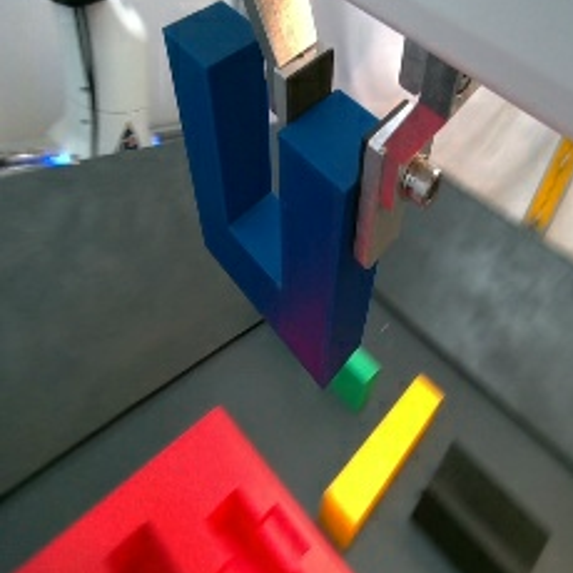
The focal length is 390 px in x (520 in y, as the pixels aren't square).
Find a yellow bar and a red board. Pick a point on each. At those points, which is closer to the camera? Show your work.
Yellow bar: pixel (350, 501), depth ≈ 38.1 cm
Red board: pixel (208, 516), depth ≈ 32.3 cm
Compare the depths: 32.3 < 38.1
Closer: red board
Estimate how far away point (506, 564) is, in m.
0.36
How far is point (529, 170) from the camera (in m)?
0.67
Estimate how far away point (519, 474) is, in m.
0.50
